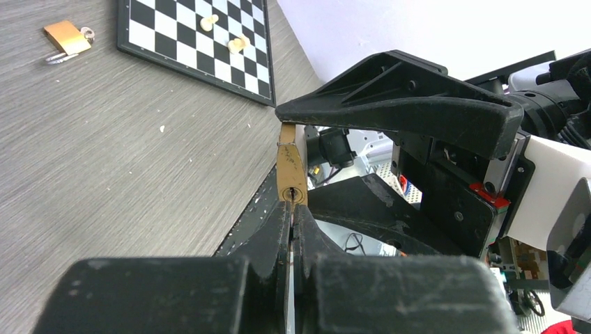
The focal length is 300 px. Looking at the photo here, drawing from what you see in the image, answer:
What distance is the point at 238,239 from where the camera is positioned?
513 millimetres

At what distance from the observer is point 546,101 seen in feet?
0.585

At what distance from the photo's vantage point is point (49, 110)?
0.336 m

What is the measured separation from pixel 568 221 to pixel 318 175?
0.599 meters

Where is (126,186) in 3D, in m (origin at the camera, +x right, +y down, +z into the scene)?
(-0.218, 0.024, 0.386)

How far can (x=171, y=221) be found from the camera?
1.390 ft

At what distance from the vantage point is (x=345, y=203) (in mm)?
214

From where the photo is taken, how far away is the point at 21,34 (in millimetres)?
331

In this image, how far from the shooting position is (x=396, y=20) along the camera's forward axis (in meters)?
0.728

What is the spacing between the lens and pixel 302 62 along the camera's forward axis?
2.667ft

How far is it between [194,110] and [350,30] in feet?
1.622

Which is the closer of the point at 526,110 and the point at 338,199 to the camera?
the point at 526,110

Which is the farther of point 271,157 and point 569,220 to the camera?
point 271,157

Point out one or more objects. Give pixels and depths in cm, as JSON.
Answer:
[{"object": "padlock", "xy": [290, 170], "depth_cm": 17.0}]

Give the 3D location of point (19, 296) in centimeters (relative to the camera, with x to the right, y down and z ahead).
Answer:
(-26.5, 12.4, 28.7)

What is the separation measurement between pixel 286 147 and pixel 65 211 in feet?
0.999

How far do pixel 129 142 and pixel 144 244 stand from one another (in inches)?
5.39

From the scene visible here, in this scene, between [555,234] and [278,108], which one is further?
[278,108]
